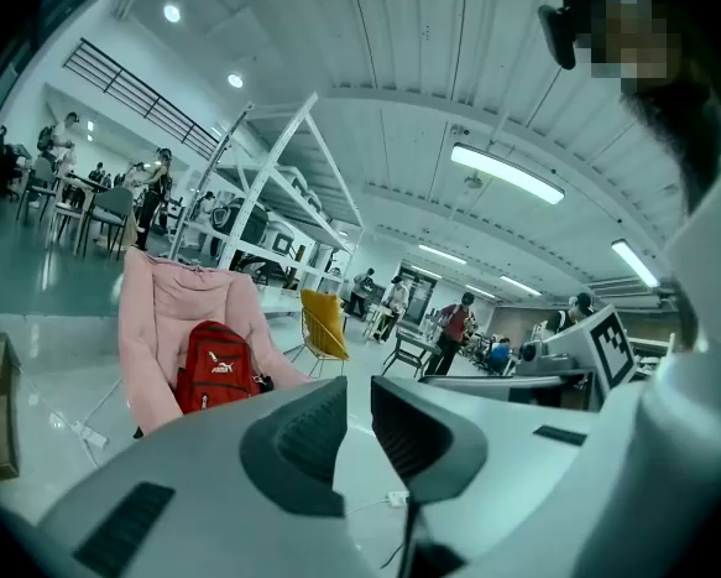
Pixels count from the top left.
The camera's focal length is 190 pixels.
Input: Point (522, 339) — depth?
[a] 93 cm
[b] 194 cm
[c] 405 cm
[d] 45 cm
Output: c
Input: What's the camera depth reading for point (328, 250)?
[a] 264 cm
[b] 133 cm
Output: a
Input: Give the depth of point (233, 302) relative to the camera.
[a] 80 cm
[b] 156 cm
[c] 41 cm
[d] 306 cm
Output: a
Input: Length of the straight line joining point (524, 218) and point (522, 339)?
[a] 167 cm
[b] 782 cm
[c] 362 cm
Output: c
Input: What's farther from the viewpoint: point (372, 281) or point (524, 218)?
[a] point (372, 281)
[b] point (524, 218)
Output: a
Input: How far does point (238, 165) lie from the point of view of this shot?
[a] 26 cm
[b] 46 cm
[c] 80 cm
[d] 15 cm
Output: c
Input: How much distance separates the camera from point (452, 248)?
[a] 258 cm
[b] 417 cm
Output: b
